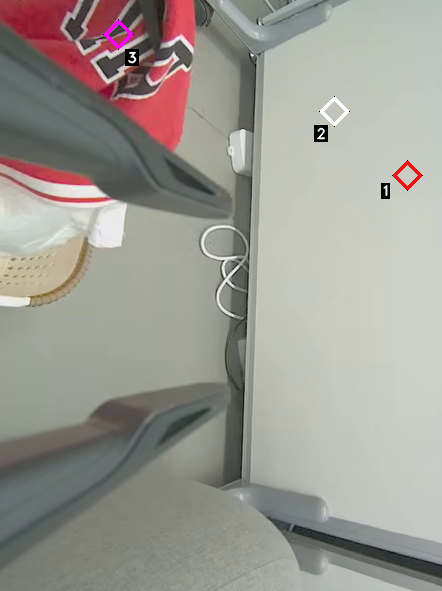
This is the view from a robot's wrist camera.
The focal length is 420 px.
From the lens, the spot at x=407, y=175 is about 27 inches away.
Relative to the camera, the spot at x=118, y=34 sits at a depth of 7 inches.
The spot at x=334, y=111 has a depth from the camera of 31 inches.
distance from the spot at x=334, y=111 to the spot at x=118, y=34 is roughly 28 inches
